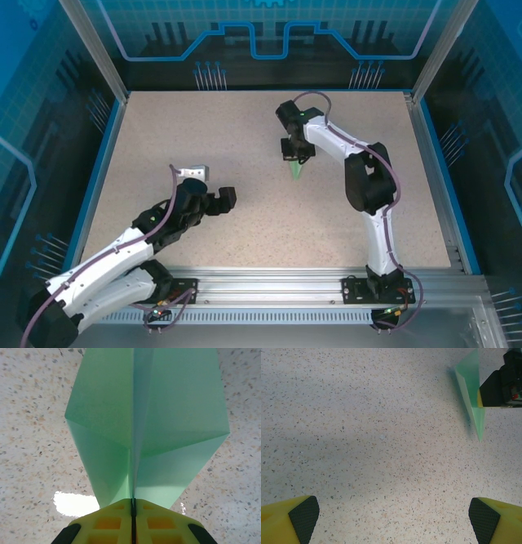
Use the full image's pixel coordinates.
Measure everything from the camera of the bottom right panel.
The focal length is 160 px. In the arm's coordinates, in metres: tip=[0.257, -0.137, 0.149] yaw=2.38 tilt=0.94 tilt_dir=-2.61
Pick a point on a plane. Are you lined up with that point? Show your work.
Plane: at (472, 393)
Spot straight below the gripper: (358, 510)
Gap right in the image ≈ 0.210 m
Gap up in the image ≈ 0.232 m
Image right, in the arm's axes = (cos(yaw), sin(yaw)) = (cos(2.38), sin(2.38)) = (-0.724, 0.690)
Image up, in the arm's axes = (-sin(yaw), cos(yaw)) = (-0.690, -0.724)
Move = gap right × image right + gap up × image up = 0.210 × (-0.724, 0.690) + 0.232 × (-0.690, -0.724) = (-0.312, -0.023) m
Goal = tip + move = (0.257, -0.137) + (-0.312, -0.023) = (-0.055, -0.160) m
Distance to move = √((-0.312)² + (-0.023)²) = 0.313 m
Lined up (within 0.02 m)? 0.313 ≥ 0.02, so no
